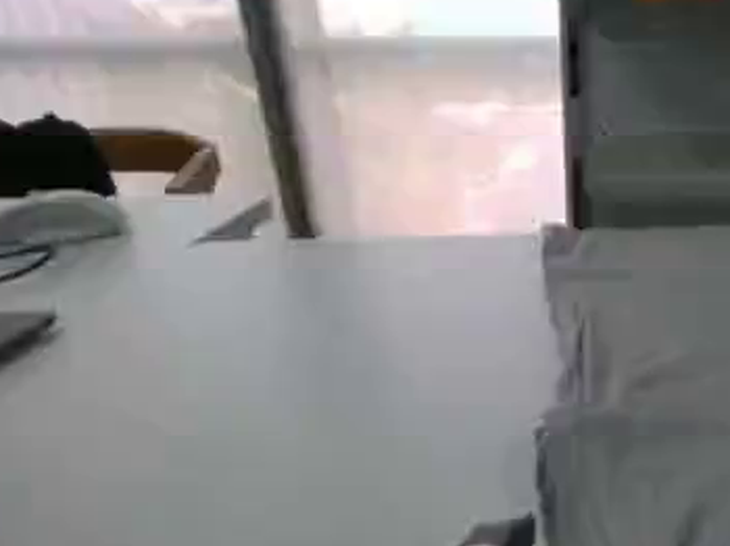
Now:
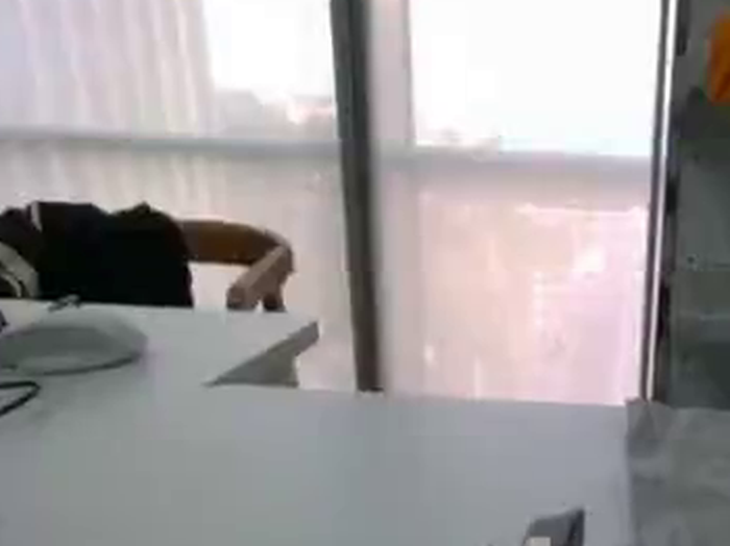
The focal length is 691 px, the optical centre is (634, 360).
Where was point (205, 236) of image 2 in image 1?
[122, 145]
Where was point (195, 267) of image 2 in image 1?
[117, 177]
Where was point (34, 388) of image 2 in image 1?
[48, 252]
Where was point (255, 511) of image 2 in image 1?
[265, 309]
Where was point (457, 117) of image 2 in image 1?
[362, 5]
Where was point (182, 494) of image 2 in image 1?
[205, 305]
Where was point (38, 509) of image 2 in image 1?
[100, 319]
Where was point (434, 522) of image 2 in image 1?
[400, 304]
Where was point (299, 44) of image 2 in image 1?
out of view
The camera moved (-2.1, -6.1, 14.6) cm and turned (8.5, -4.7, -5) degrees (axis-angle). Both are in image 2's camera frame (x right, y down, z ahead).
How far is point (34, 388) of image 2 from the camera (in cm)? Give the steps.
Same point in image 1: (48, 252)
Lens distortion: too large to triangulate
Estimated depth ≈ 47.2 cm
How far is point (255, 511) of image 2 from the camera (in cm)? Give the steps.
Same point in image 1: (265, 309)
Lens distortion: small
Corrected for the turn = (265, 309) rotated by (-8.5, 4.7, 5) degrees = (337, 383)
Shift in y = 383 - 511 = -128 px
Pixels from centre = 383 - 360 = 23 px
Depth = (focal length * move down - pixels from centre * move ahead) / shift = (691 * (-6.1) - 23 * 14.6) / (-128) = (-4215.1 - 335.8) / (-128) = -4550.9 / (-128) = 35.6 cm
